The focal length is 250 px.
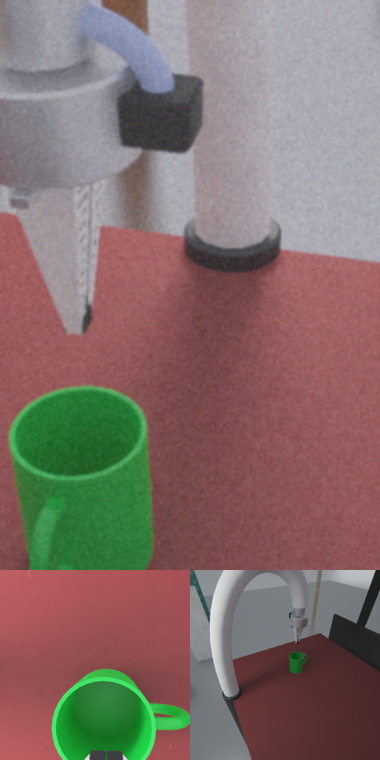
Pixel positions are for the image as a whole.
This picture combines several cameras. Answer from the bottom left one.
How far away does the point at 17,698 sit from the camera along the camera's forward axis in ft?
0.955

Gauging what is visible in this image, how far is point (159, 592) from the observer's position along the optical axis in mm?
275

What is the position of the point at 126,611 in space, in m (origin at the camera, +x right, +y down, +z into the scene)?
(0.035, -0.059, 0.279)

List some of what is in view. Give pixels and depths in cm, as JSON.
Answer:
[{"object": "mug", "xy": [110, 719], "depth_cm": 28.1}]

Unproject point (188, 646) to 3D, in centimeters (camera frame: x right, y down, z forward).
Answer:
(10.3, -2.0, 27.6)

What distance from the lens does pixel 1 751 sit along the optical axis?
29.5 cm

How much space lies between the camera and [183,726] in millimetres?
201

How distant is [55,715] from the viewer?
0.190m

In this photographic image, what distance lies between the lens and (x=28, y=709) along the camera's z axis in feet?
0.954

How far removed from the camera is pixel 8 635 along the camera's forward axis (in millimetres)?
288

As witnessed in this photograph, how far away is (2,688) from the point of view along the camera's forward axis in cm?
29.2

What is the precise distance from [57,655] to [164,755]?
165 mm
